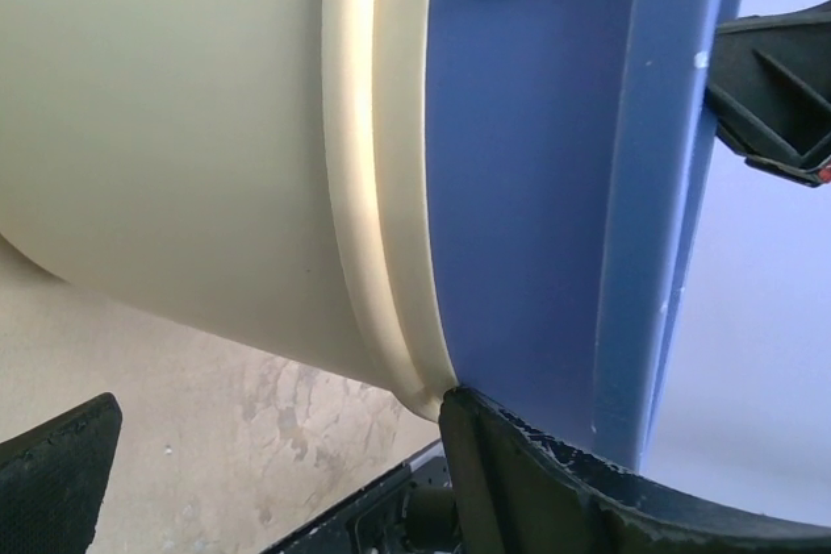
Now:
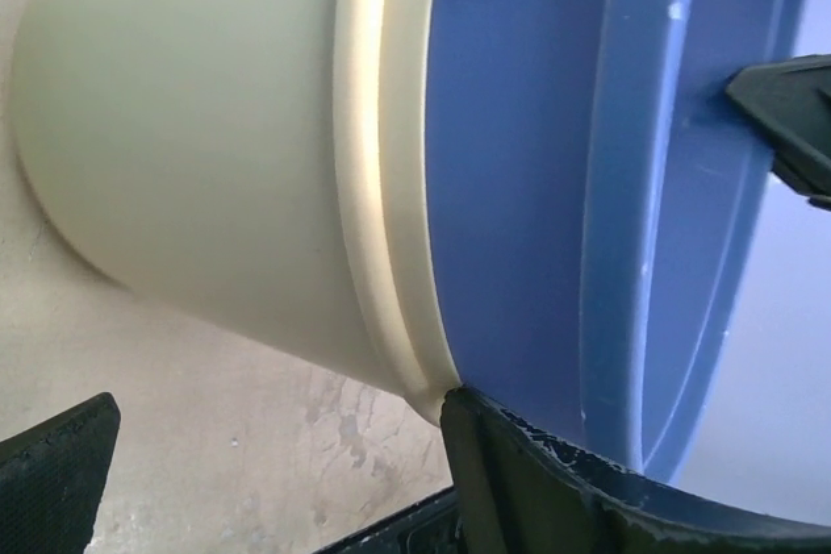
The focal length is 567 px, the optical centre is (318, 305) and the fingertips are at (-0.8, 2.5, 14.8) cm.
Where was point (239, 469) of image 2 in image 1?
[176, 476]
